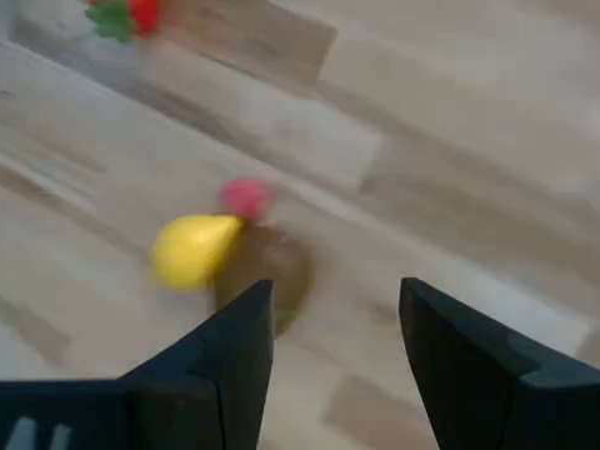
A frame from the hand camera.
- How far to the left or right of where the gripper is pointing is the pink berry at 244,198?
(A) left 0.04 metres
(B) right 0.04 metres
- A
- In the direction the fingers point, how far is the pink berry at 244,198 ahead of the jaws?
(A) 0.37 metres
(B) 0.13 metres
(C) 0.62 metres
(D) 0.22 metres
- B
